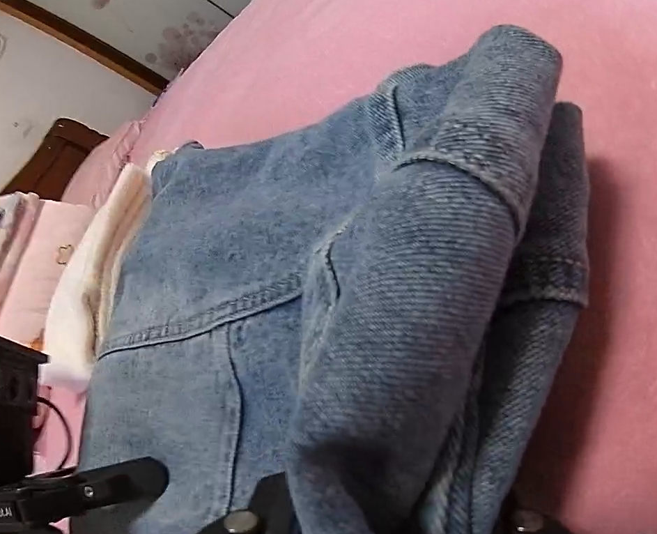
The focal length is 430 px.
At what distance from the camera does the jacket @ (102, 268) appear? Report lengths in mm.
428 millimetres
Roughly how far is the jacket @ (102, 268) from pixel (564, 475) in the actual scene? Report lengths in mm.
467 millimetres
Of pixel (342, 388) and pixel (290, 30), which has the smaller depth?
pixel (342, 388)
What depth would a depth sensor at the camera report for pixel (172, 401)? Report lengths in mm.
177 millimetres
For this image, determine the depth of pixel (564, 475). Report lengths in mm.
80 millimetres
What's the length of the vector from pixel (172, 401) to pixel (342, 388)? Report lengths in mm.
132 millimetres
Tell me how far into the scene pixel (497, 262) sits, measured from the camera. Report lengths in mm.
73 millimetres
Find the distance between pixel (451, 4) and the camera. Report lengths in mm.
228 millimetres
